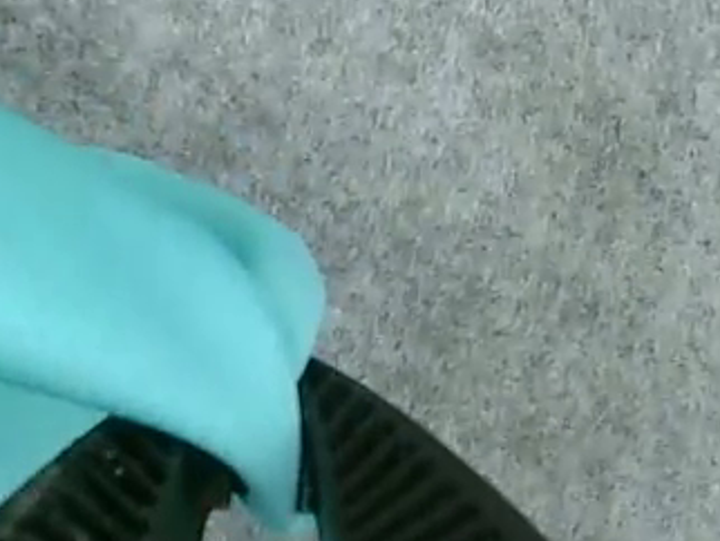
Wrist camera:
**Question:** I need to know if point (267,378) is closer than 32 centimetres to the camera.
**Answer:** yep

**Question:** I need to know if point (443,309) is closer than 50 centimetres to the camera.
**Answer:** yep

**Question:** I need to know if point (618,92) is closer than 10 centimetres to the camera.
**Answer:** nope

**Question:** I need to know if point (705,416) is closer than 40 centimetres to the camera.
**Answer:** yep

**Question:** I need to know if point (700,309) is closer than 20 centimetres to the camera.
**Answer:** nope

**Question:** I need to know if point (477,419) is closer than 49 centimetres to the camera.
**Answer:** yep

